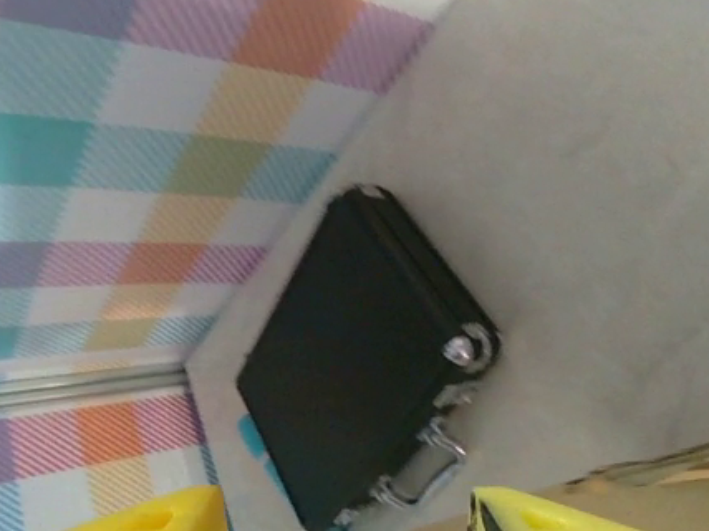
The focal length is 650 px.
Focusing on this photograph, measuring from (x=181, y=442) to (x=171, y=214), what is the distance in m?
0.449

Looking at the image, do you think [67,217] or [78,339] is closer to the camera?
[67,217]

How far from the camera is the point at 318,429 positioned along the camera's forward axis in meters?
0.617

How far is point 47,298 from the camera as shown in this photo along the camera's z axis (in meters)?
0.737

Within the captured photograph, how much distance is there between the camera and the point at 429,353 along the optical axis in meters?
0.504

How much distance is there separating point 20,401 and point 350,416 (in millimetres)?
543

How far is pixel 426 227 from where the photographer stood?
593mm

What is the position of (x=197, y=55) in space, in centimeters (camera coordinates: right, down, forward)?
(-12.6, -16.9, 52.0)

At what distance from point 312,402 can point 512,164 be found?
288 millimetres

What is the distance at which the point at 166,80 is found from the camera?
0.528m

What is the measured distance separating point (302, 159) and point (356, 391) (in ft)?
0.846

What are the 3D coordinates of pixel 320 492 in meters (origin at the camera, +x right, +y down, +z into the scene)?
(-0.032, 0.217, 0.618)

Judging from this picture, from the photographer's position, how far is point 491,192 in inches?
21.12

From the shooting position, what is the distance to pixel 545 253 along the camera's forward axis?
498 millimetres

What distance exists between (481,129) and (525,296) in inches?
5.65

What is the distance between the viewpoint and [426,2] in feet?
1.837

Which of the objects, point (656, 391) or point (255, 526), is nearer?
point (656, 391)

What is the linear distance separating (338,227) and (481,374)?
0.591 ft

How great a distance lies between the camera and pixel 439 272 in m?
0.545

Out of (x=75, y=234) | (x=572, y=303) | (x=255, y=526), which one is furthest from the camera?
(x=255, y=526)

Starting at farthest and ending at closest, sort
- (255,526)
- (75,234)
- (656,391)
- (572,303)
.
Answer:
(255,526) > (75,234) > (572,303) > (656,391)

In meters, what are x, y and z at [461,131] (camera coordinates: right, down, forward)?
(0.091, -0.114, 0.559)

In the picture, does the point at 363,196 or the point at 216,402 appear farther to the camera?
the point at 216,402
